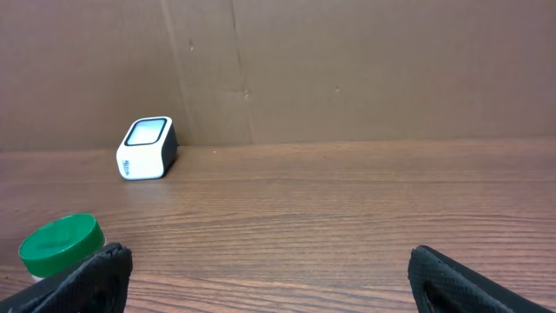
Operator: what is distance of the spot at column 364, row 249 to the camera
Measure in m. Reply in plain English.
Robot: The depth of the spot at column 364, row 249 is 0.335 meters.
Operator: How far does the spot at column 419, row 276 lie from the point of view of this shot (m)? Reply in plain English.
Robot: The spot at column 419, row 276 sits 0.090 meters from the camera.
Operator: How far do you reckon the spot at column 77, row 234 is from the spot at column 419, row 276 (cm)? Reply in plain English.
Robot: The actual distance between the spot at column 77, row 234 and the spot at column 419, row 276 is close to 31.1 centimeters.
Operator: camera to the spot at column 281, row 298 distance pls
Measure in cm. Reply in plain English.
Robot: Measured from the camera, the spot at column 281, row 298 is 28.7 centimeters away.
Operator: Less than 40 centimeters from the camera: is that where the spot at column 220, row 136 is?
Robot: No
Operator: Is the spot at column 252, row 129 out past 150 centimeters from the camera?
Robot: No
